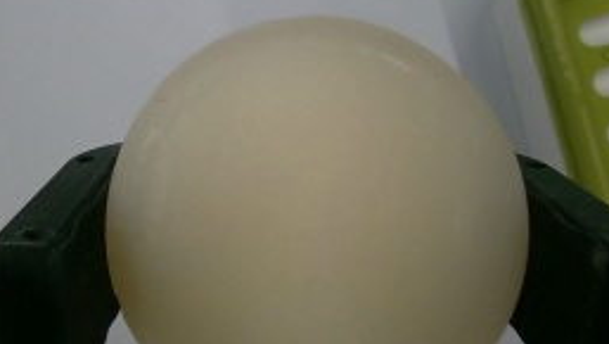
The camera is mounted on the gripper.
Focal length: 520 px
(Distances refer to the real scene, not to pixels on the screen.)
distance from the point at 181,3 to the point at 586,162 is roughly 13.8 centimeters
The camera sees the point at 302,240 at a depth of 6.9 centimeters.
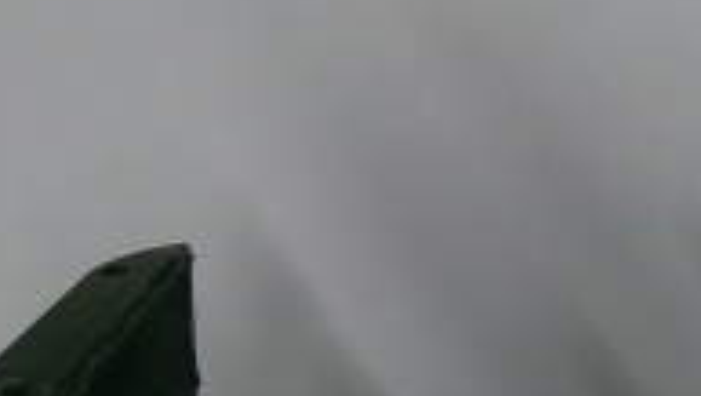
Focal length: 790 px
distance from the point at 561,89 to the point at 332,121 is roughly 4.1 centimeters
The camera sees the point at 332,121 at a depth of 13.9 centimeters.
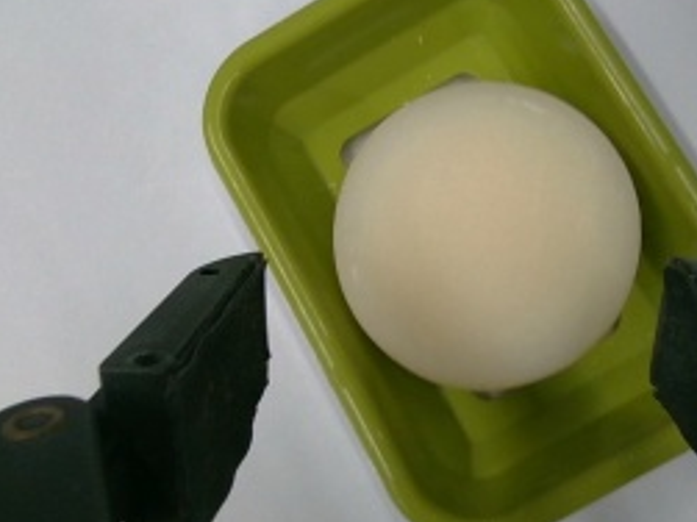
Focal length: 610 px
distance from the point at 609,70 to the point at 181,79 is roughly 12.3 centimeters
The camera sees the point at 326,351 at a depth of 13.5 centimeters.
